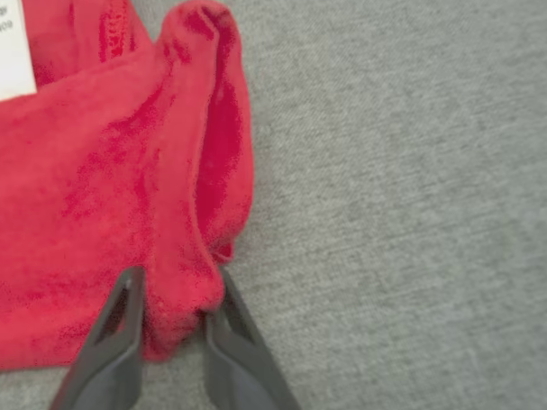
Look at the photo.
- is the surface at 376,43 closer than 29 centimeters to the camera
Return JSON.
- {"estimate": true}
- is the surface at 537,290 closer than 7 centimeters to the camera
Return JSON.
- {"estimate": false}
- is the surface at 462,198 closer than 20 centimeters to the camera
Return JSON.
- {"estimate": true}
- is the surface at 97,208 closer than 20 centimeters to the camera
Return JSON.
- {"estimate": true}
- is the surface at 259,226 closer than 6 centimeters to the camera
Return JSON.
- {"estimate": false}
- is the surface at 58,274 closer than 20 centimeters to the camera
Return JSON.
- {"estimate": true}
